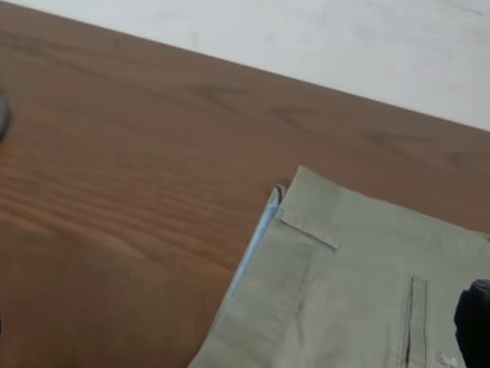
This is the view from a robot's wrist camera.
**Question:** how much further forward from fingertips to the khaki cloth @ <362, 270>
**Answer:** About 21.1 centimeters.

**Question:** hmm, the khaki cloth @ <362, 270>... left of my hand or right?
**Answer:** Right.

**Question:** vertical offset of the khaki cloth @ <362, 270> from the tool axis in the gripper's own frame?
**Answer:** Down by 17.8 centimeters.

